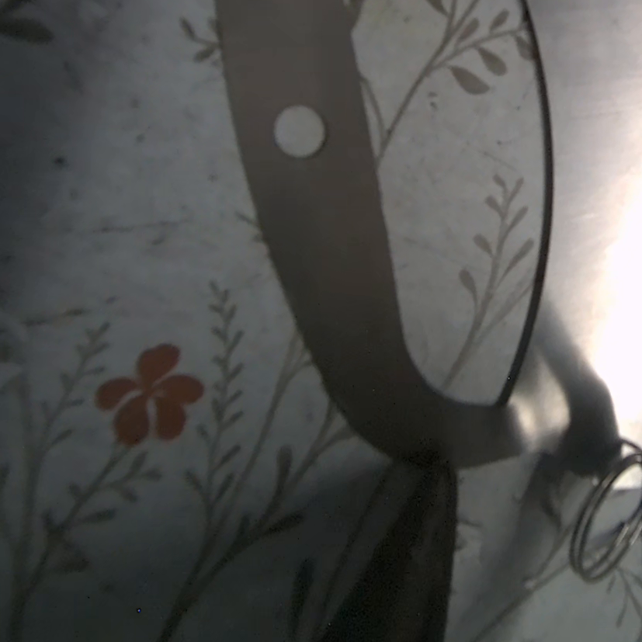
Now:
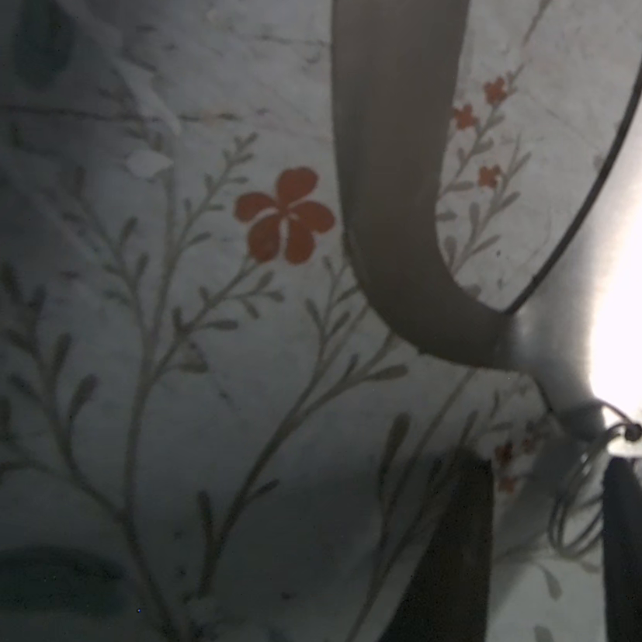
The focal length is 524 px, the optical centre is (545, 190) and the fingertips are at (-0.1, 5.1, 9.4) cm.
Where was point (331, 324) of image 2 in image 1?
[215, 490]
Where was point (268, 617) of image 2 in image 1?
out of view
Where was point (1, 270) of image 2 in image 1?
out of view
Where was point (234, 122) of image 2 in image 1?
[83, 316]
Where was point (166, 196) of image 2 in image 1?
[20, 402]
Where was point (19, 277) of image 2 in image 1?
out of view
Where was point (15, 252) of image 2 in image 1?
out of view
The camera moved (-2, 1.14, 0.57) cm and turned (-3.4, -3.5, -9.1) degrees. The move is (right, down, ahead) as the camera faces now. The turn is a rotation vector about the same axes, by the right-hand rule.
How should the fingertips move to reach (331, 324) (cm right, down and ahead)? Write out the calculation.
Same point in image 1: (215, 490)
Lens distortion: small
Corrected for the turn = (215, 490) rotated by (3.4, 3.5, 9.1) degrees = (229, 391)
Disparity in x = 229 − 331 = -102 px
Pixels from centre = 229 − 545 = -316 px
Depth = (focal length × move right − pixels from centre × move ahead) ÷ disparity = (524 × (-2) − (-316) × 0.57) ÷ (-102) = (-1048 − (-180.12)) ÷ (-102) = -867.88 ÷ (-102) = 8.5 cm
Right of the camera ≈ -3.5 cm
Down from the camera ≈ 2.0 cm
Offset = (right, down, depth) − fingertips = (-3.5, 2.0, 8.5) − (-0.1, 5.1, 9.4) = (-3.4, -3.1, -0.9) cm
Would the fingertips close on that exact spot? no
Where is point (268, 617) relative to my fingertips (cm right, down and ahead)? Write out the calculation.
Same point in image 1: out of view, so can't triangulate
Depth by eye ≈ 9.2 cm
Right of the camera ≈ -4.9 cm
Down from the camera ≈ 7.1 cm
Offset = (right, down, depth) − fingertips = (-4.9, 7.1, 9.2) − (-0.1, 5.1, 9.4) = (-4.8, 2.0, -0.2) cm
Would the fingertips close on that exact spot? maybe
